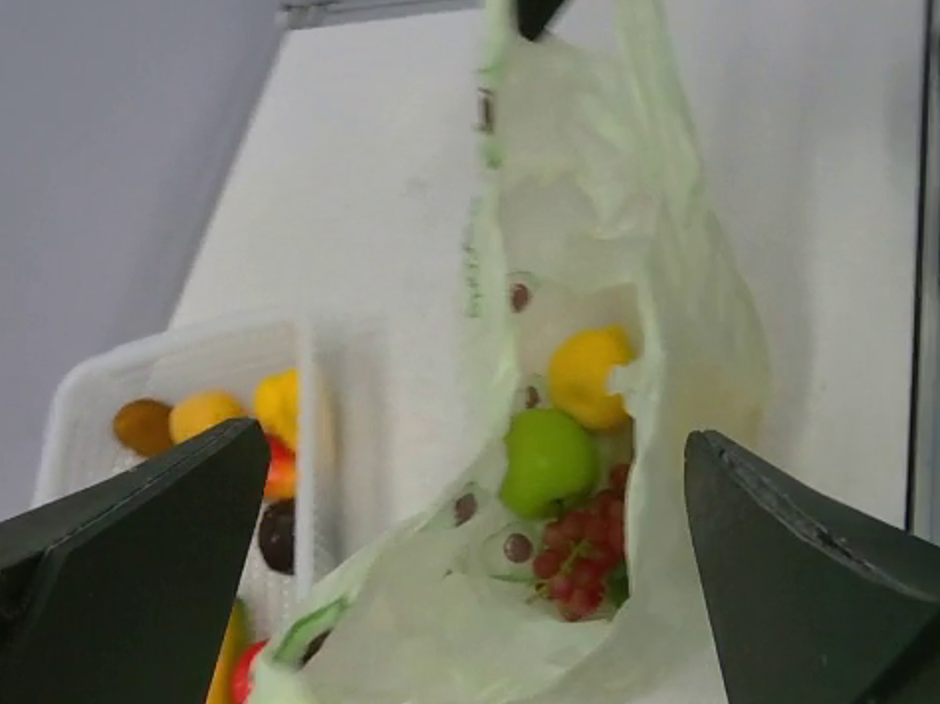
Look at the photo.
[request] What distance is the green apple from the camera at? [centimeters]
[reply] 54.6 cm
[request] what's the side-to-side gap from the fingers to the green apple
[centimeters]
[reply] right: 3.7 cm
